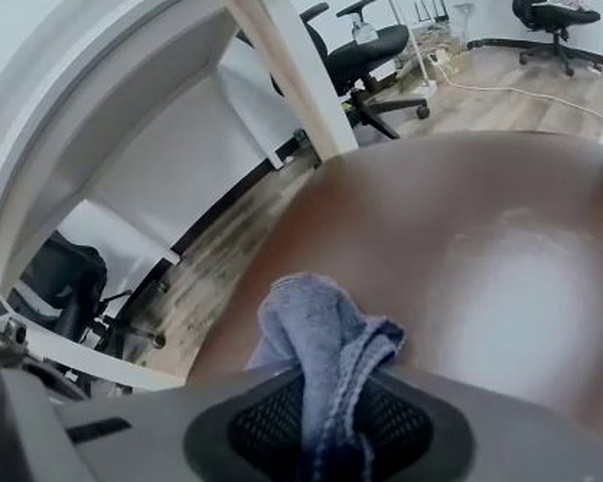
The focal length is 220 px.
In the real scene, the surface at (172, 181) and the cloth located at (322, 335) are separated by 1.42 m, point to point.
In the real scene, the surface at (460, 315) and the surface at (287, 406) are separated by 0.10 m, point to point.
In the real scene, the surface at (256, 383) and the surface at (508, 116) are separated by 1.31 m, point to point.
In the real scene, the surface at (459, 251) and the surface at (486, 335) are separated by 0.05 m, point to point.
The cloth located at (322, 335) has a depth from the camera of 0.09 m.
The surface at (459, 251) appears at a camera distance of 0.11 m.
